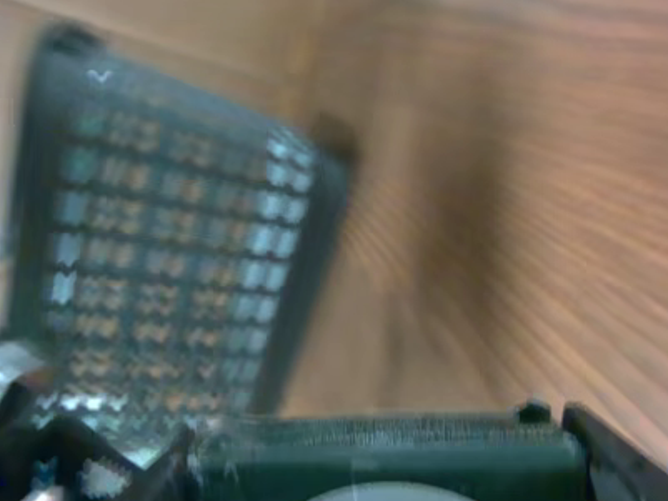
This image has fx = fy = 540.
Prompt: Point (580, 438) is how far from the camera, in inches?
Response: 3.0 inches.

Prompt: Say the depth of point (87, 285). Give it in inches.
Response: 18.5 inches.

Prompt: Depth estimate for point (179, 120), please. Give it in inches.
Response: 18.0 inches.

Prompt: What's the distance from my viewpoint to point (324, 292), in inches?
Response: 21.4 inches.

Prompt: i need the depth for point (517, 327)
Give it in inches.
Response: 10.7 inches.

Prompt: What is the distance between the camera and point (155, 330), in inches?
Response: 20.0 inches.

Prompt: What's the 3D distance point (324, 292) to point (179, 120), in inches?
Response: 8.2 inches.

